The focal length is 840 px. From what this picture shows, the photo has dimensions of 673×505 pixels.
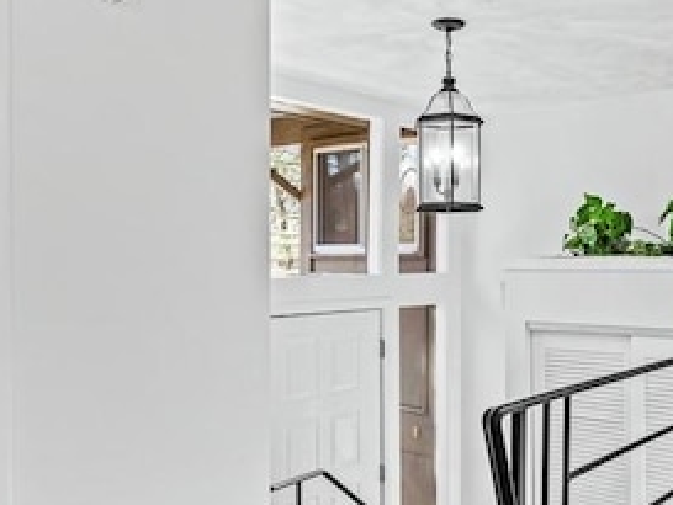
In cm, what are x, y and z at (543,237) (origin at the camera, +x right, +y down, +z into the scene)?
(141, -10, 555)

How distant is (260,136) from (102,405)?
0.92 meters

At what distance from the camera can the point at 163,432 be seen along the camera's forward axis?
2.41 meters

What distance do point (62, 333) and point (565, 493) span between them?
1.35 metres

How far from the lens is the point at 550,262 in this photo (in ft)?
16.3

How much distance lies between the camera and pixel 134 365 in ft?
7.74

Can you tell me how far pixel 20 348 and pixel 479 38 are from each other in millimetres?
2531

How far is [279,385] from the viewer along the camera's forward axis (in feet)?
15.5

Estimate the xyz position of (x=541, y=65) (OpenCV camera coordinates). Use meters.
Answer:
(1.08, -0.99, 4.34)

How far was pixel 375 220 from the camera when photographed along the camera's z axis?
5.41 m

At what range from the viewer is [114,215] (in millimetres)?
2334

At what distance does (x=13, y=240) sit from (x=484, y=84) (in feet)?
11.0

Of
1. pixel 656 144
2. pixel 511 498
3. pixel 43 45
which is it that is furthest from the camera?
pixel 656 144

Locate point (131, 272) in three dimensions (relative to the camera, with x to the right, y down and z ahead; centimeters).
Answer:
(-53, 5, 236)

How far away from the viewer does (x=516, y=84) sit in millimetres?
4856

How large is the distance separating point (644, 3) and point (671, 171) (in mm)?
1909

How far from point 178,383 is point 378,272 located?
3.06 meters

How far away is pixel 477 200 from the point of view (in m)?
3.56

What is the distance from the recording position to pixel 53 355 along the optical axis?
2.22 metres

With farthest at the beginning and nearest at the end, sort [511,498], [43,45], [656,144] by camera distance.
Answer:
1. [656,144]
2. [43,45]
3. [511,498]

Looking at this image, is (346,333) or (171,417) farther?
(346,333)

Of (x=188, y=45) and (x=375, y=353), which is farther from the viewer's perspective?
(x=375, y=353)

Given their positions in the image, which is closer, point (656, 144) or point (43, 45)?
point (43, 45)
